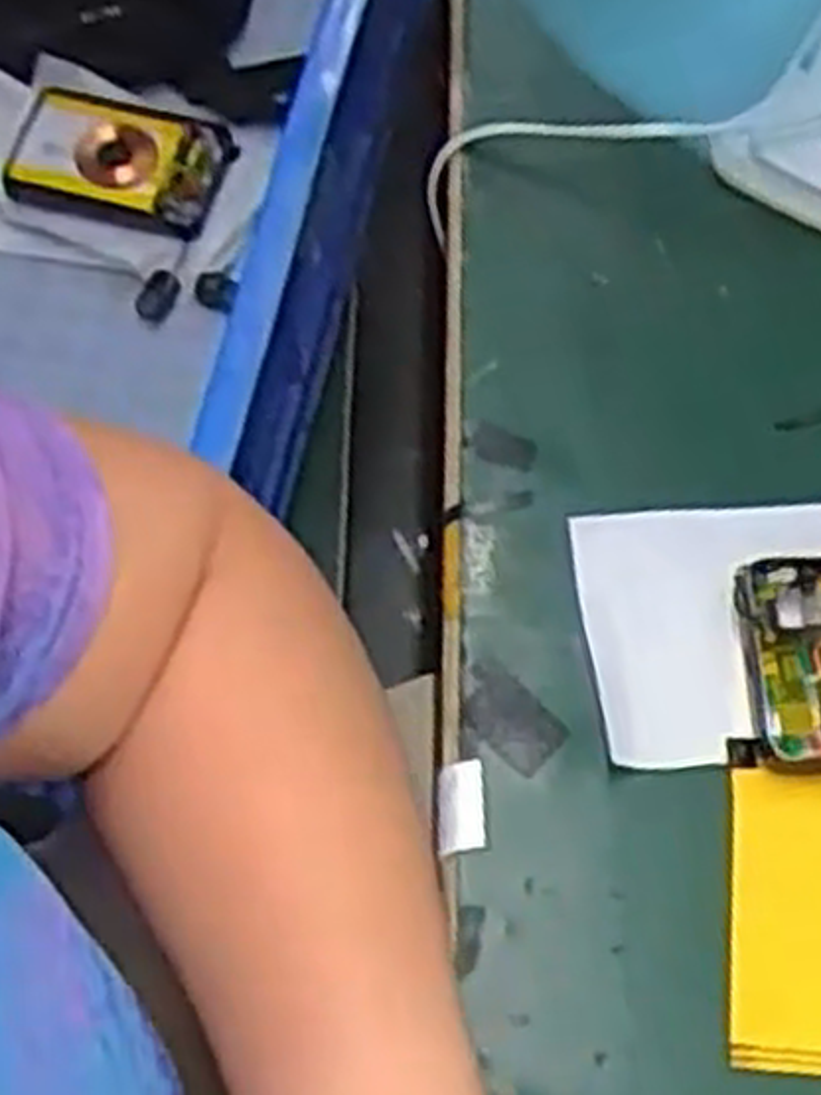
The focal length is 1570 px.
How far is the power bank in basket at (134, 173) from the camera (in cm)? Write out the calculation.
Endpoints: (15, 138), (222, 186)
True span: about 11.1 cm
Span in the image = sqrt((222 - 15)^2 + (186 - 138)^2) = 212 px
Distance = focal length * true span / span in the image = 1570 * 11.1 / 212 = 82.2 cm
